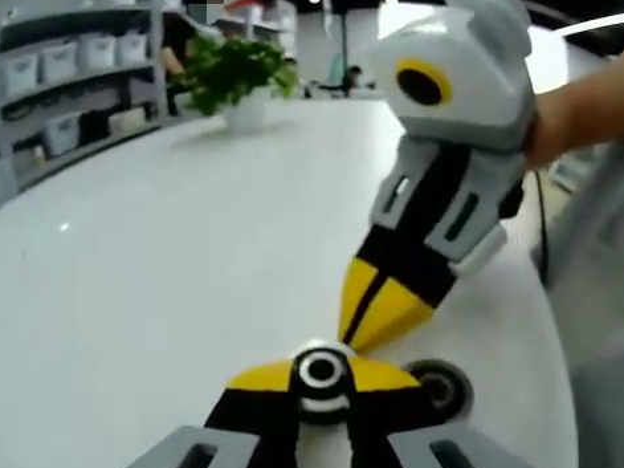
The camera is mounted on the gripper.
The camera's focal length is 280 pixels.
Operator: Please give distance of point <274, 108> from point <251, 284>. (in mm) Just the number.
Robot: 1272
Operator: Please verify whether the lens is less than 90 millimeters from point <312, 280>. Answer yes or no.
Robot: no
Operator: Estimate how far from the lens point <318, 194> is. (in mm) Just the number.
Robot: 343
